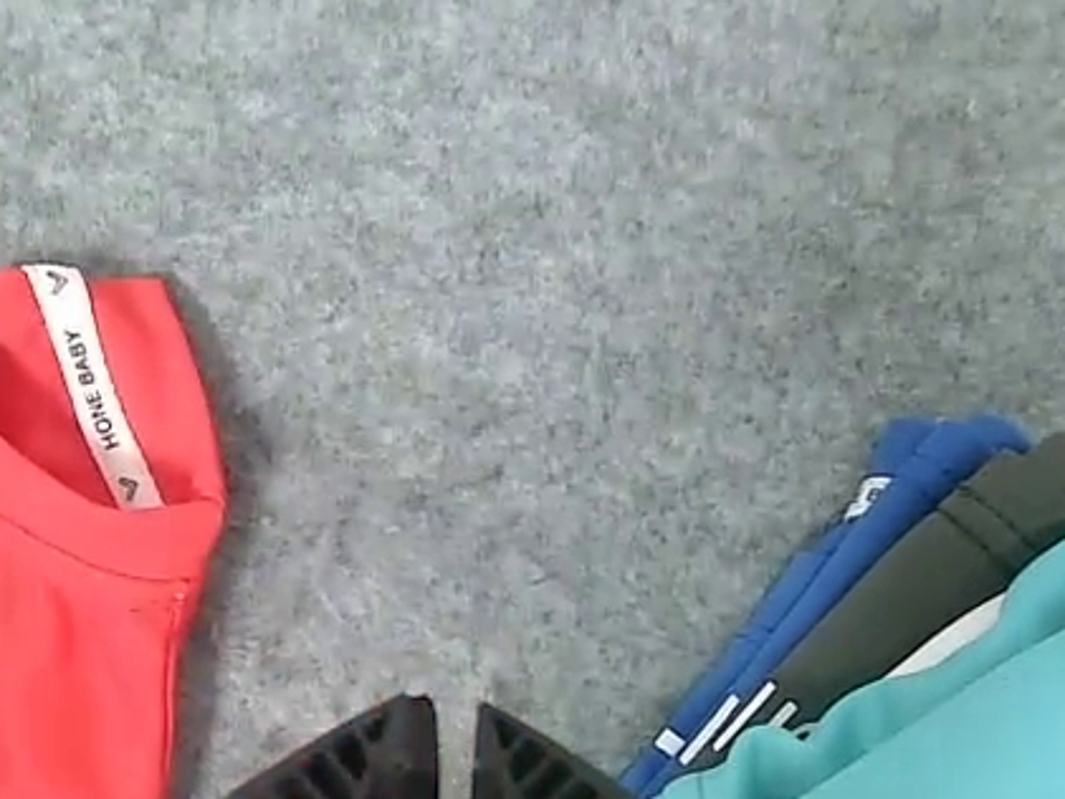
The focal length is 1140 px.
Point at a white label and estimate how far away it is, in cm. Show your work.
Position in the image: (56, 286)
Edges: (51, 267), (136, 506)
Apparent size = √((136 - 51)² + (506 - 267)²) = 254 px
Physical size ≈ 5.2 cm
Depth = focal length × physical size / apparent size = 1140 × 5.2 / 254 = 23.3 cm
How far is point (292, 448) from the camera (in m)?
0.254
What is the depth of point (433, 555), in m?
0.259
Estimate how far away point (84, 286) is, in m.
0.239
